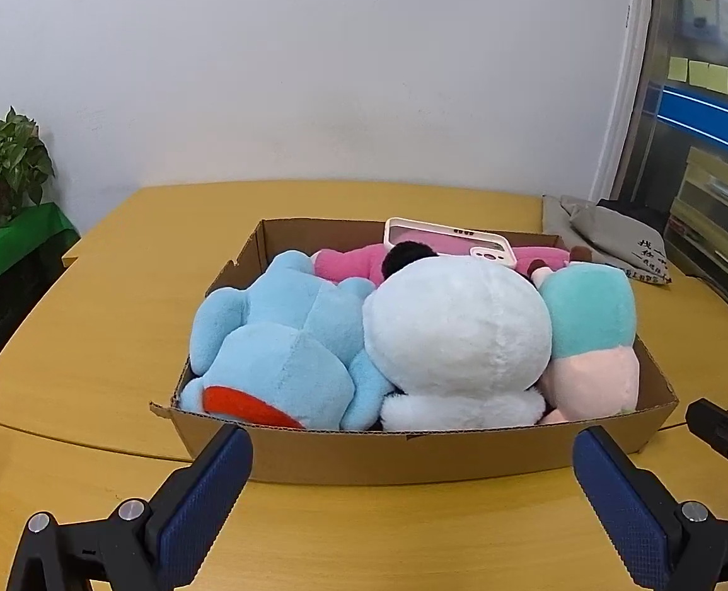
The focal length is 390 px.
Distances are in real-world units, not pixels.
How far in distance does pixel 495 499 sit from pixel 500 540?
3.9cm

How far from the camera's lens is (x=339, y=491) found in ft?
0.943

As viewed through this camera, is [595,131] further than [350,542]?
Yes

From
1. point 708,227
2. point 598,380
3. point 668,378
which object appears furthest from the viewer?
point 708,227

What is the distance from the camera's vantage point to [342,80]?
31.82 inches

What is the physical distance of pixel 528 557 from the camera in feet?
0.760

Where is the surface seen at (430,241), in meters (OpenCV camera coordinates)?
(0.072, -0.060, 0.420)

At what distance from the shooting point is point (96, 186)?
0.883 metres

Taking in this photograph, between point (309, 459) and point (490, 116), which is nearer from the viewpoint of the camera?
point (309, 459)

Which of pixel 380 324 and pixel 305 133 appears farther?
pixel 305 133

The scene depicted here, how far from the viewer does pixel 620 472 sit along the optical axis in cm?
7.6

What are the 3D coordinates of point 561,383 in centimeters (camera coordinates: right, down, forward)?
(17.6, 7.8, 30.9)

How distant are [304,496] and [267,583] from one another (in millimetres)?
81

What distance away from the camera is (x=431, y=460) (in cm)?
26.8

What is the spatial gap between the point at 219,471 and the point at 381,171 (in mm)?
923

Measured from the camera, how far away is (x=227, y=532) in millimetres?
248

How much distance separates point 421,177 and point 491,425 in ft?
2.591

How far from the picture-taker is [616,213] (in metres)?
0.744

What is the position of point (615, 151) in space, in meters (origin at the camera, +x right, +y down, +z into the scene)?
(0.705, -0.430, 0.888)

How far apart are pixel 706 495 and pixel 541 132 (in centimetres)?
91.3

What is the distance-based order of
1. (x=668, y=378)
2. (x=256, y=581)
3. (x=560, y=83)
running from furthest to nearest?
1. (x=560, y=83)
2. (x=668, y=378)
3. (x=256, y=581)

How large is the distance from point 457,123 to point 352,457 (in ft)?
2.789

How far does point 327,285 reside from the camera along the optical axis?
0.341 m
